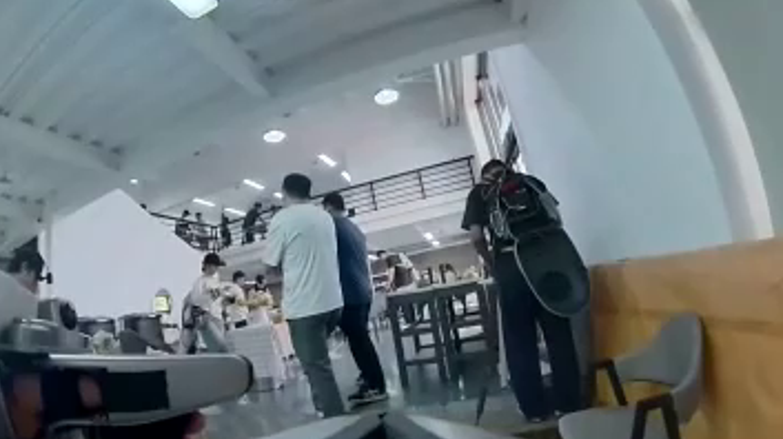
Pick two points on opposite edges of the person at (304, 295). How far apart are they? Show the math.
Physical span ≈ 34.9 cm
Opposite edges: (282, 298), (341, 291)
Span in pixels = √((341 − 282)² + (298 − 291)²) = 59 px
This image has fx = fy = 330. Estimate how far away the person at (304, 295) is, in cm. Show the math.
Distance from the camera = focal length × physical span ÷ span in pixels = 330 × 34.9 ÷ 59 = 195.2 cm
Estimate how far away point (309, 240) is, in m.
1.896
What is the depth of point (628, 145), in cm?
121.5
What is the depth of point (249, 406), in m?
2.765
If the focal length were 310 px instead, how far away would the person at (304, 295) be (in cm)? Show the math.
Distance from the camera = focal length × physical span ÷ span in pixels = 310 × 34.9 ÷ 59 = 183.4 cm
